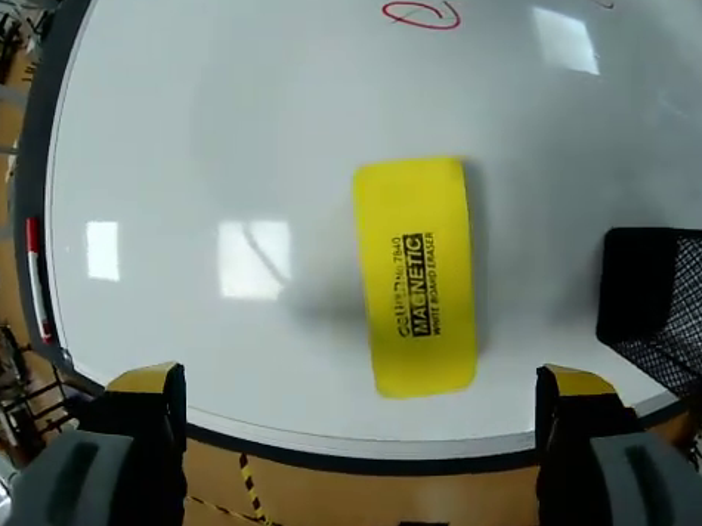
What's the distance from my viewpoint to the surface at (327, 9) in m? 0.142 metres
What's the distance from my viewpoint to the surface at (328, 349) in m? 0.170 metres
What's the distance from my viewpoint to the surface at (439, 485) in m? 0.189 metres
